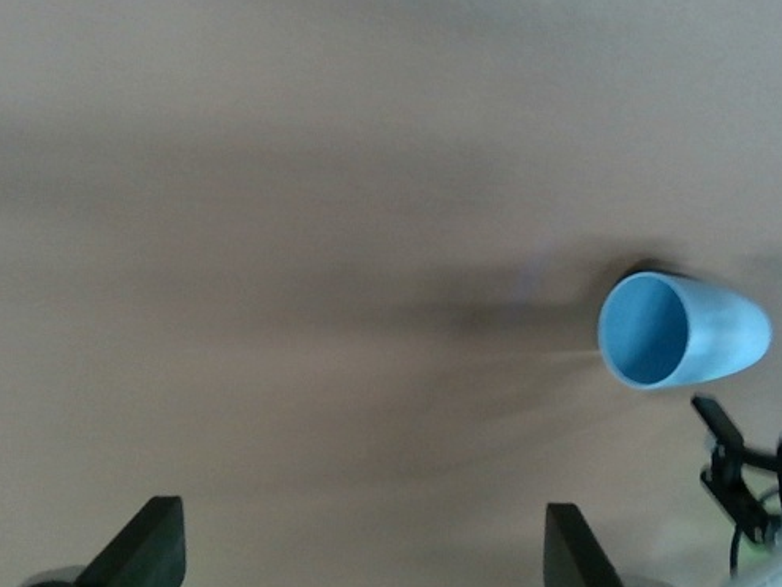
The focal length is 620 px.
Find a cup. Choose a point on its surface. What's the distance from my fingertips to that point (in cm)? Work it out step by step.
Where the fingertips would meet: pixel (365, 536), depth: about 16.4 cm
Cup: pixel (671, 329), depth: about 41.9 cm
Ahead = object depth - fingertip depth = 41.9 - 16.4 = 25.5 cm
Right of the fingertips: about 19.4 cm
Down from the fingertips: about -4.5 cm
Distance = sqrt(ahead^2 + right^2 + down^2) = sqrt(25.5^2 + 19.4^2 + (-4.5)^2) = 32.4 cm
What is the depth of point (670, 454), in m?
0.59
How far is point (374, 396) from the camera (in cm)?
43.1
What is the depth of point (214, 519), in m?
0.45
